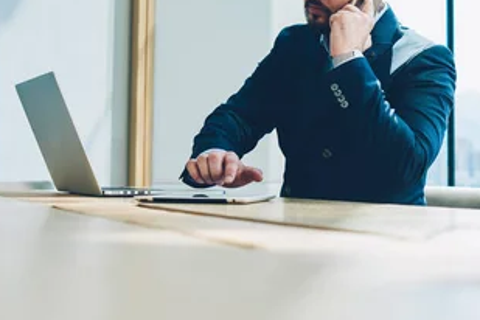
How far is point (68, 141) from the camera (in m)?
1.58
